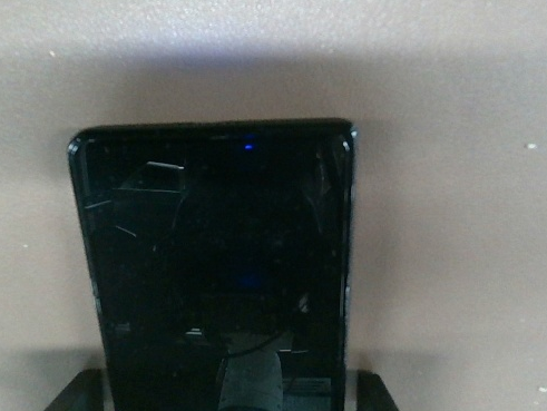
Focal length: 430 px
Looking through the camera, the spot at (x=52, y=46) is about 106 millimeters away.
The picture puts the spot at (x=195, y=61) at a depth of 109 millimeters.
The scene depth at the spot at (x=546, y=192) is 123 millimeters.
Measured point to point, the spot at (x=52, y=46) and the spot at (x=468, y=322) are 142 millimeters apart.
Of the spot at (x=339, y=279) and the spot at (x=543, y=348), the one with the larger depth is the spot at (x=543, y=348).
